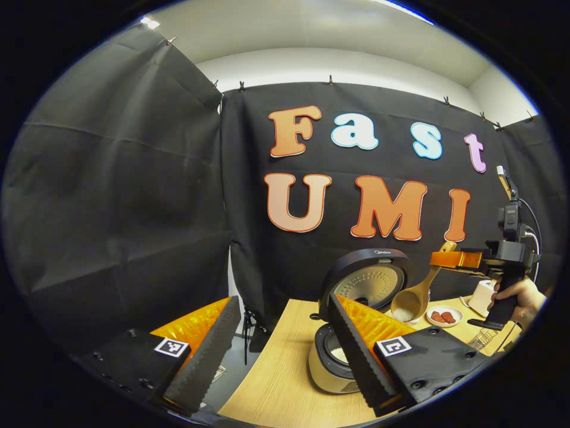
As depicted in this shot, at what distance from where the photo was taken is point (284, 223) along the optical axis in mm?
934

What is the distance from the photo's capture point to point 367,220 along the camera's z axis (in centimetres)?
81.8

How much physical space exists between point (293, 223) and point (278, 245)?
16.0cm

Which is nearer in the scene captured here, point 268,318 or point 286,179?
point 286,179

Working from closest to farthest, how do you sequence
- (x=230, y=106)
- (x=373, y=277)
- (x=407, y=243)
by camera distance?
(x=373, y=277) < (x=407, y=243) < (x=230, y=106)

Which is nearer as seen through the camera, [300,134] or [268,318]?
[300,134]

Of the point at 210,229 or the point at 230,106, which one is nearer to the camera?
the point at 210,229

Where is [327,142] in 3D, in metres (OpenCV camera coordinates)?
(0.210, -0.397, 0.861)

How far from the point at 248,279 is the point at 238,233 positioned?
0.314 meters

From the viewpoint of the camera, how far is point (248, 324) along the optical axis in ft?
3.554

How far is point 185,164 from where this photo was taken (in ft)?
2.275

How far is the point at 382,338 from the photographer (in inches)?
2.87

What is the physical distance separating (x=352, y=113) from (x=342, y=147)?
0.805 feet

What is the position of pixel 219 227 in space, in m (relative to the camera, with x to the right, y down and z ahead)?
(-0.336, 0.078, 0.939)

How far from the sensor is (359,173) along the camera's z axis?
2.701 ft

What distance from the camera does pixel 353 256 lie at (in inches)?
14.33

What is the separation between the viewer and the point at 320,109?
0.862 meters

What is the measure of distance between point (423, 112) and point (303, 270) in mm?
1222

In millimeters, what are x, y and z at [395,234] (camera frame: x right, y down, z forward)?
(524, 108, 785)

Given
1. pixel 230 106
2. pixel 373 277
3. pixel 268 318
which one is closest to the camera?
pixel 373 277

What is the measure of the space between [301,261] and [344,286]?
54.8 cm

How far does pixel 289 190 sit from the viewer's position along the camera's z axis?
36.19 inches

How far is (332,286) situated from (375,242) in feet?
1.798
